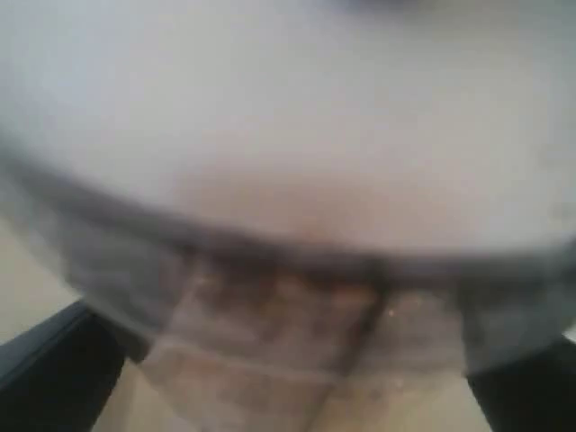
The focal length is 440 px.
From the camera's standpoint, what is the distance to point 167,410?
0.17m

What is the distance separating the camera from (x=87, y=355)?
9.8 cm

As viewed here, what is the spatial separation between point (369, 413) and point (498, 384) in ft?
0.28

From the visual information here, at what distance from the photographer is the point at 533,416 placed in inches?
3.48

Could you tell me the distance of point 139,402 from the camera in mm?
172

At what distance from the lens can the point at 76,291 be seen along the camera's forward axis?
7.91 inches

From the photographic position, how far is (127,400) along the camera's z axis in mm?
172

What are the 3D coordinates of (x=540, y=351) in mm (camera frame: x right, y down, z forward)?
(51, 31, 90)

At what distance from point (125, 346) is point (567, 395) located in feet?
0.33

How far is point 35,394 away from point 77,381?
0.02 meters

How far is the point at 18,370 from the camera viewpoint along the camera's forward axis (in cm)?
7.6

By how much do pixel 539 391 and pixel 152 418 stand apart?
138mm

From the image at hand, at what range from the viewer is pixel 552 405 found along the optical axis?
8.2 cm

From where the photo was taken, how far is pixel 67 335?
91mm

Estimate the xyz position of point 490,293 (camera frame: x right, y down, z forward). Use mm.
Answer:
(98, 47, 214)

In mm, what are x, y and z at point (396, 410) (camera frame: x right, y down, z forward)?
(43, 84, 175)

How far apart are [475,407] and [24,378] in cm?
16.5

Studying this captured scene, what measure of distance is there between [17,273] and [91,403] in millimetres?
132
